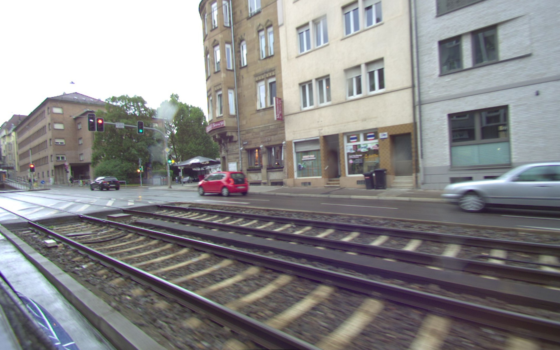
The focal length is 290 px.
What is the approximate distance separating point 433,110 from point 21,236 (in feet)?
53.2

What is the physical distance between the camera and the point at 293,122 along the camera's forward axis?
19.4m

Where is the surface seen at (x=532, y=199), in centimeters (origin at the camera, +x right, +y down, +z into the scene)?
(674, 65, 765)

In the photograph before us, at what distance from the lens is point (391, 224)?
6.86m

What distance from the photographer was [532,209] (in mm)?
7676

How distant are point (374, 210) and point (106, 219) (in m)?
9.90

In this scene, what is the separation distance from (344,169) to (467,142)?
625 cm

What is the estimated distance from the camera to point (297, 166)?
64.8 ft

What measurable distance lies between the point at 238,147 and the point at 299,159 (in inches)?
232

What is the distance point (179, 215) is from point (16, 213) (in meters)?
7.96

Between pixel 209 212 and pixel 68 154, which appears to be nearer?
pixel 209 212

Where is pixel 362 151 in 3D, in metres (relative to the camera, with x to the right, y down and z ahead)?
(4.92, -1.23, 16.57)

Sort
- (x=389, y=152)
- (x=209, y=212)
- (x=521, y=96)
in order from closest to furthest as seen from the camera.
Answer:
(x=209, y=212)
(x=521, y=96)
(x=389, y=152)

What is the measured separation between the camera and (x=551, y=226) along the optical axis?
19.9 feet

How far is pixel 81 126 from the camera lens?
63079 millimetres

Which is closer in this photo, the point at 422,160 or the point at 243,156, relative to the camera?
the point at 422,160

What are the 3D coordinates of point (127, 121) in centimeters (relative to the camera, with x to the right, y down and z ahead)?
(-2589, -889, 5085)

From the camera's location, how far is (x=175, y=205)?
44.3 ft

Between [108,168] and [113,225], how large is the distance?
4226cm

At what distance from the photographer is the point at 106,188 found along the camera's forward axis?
28505mm

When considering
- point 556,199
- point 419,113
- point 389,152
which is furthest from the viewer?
point 389,152

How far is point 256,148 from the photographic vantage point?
21817 mm

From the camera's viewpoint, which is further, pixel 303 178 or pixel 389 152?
pixel 303 178
